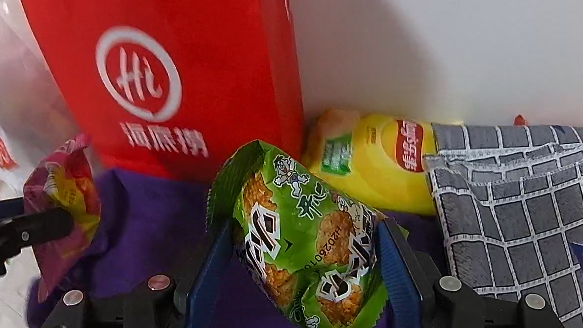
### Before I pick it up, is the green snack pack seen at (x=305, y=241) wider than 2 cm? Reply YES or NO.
YES

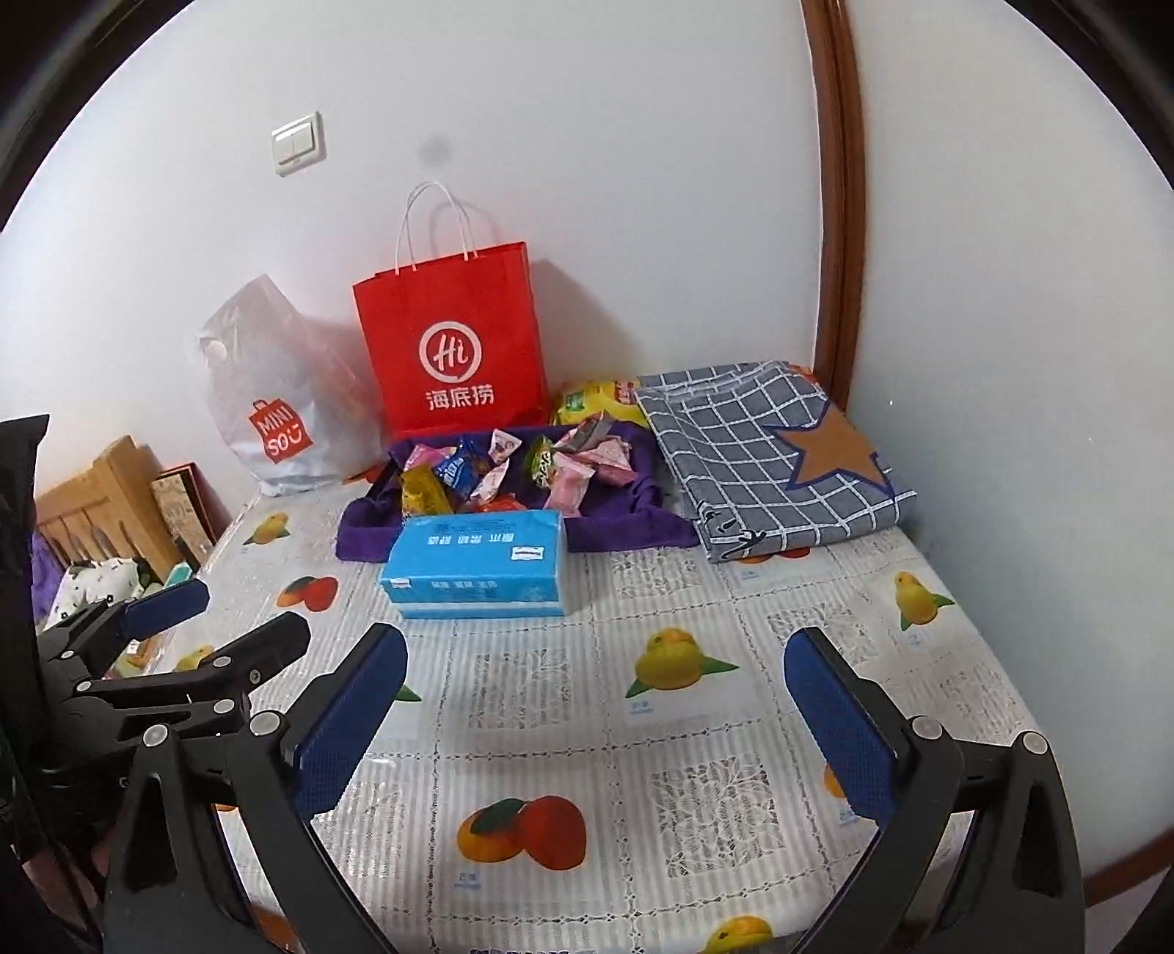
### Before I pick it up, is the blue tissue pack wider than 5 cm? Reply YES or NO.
YES

